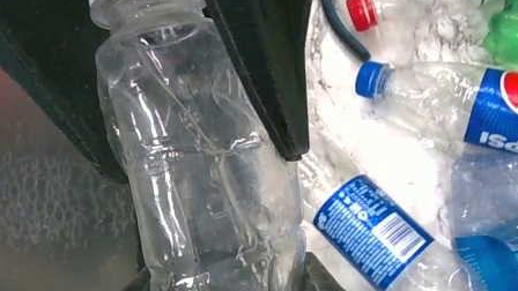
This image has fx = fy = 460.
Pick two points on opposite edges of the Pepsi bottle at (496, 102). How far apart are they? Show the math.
Physical size ≈ 5.6 cm
Edges: (489, 148), (501, 71)
Size in the image = √((501 − 489)² + (148 − 71)²) = 78 px
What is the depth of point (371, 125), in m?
0.406
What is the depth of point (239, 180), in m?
0.111
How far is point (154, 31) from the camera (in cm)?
11.1
